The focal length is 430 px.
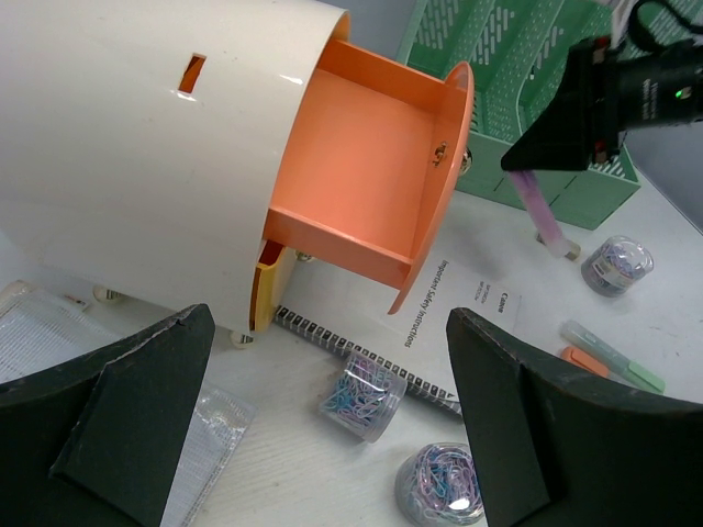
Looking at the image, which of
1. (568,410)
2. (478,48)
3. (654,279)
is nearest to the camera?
(568,410)

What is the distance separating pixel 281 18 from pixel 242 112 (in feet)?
0.23

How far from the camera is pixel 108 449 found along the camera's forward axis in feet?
0.28

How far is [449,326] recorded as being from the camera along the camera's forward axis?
148 millimetres

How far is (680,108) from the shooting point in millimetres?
317

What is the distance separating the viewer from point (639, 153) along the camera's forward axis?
2.561ft

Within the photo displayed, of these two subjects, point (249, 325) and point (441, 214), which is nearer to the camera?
point (441, 214)

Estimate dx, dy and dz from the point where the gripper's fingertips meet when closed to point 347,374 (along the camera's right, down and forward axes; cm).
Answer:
(0.9, 7.1, 20.2)

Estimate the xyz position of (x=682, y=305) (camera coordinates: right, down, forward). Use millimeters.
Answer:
(445, 50, 559)

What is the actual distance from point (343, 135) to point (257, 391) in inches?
8.75

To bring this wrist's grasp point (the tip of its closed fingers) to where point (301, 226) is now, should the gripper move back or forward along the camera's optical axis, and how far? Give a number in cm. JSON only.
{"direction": "forward", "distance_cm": 7.7}

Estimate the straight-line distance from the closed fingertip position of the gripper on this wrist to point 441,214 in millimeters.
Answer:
103

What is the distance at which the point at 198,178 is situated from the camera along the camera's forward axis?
0.22 meters

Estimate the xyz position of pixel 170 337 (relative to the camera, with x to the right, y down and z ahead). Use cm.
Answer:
(-4.6, 1.9, 11.6)

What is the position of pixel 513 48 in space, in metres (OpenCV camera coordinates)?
(0.260, -0.334, 0.652)

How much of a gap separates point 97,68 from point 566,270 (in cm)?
53.5

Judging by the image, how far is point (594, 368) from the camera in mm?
449

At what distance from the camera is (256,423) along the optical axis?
13.96 inches

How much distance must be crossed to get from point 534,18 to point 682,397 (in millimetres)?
527

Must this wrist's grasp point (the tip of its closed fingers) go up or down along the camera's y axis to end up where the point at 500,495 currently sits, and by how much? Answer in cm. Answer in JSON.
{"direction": "down", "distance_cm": 3.6}

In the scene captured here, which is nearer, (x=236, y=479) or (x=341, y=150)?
(x=341, y=150)

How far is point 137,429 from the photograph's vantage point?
9.8 cm

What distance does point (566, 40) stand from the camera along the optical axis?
644mm

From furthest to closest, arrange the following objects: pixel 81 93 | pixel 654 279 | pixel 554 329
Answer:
pixel 654 279
pixel 554 329
pixel 81 93

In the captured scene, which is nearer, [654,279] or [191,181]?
[191,181]

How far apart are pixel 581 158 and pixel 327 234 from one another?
0.27m

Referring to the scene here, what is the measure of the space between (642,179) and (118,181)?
2.616 ft
